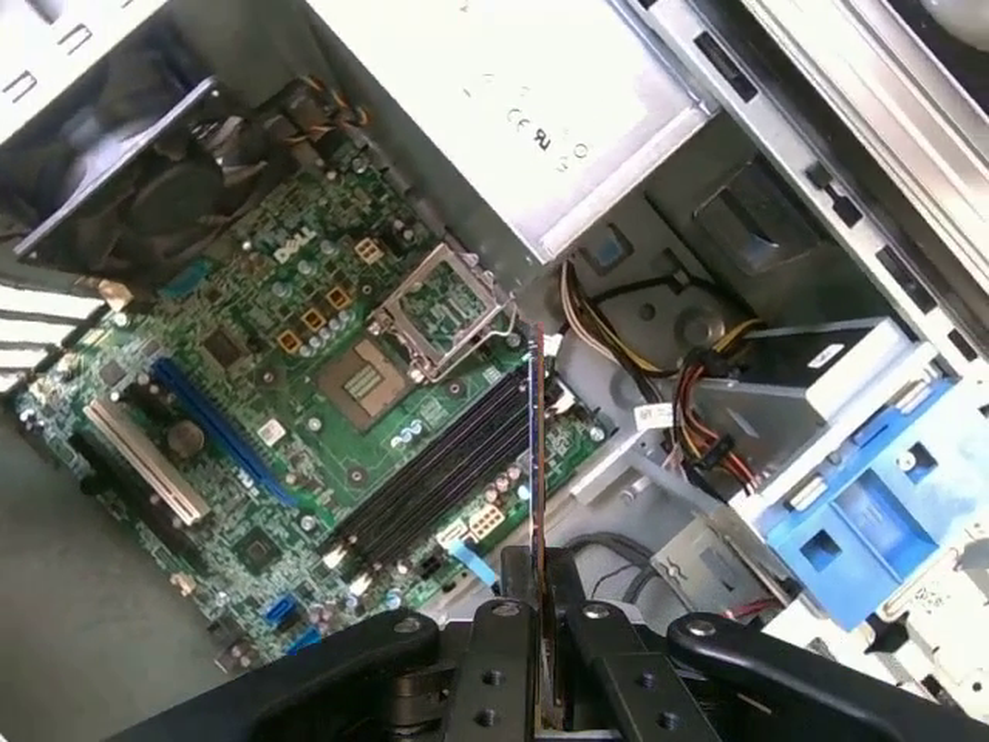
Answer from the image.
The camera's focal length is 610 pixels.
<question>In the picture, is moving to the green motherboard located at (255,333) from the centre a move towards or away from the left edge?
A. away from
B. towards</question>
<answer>B.</answer>
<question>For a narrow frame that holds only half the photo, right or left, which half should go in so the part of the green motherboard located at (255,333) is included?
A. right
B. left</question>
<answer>B.</answer>
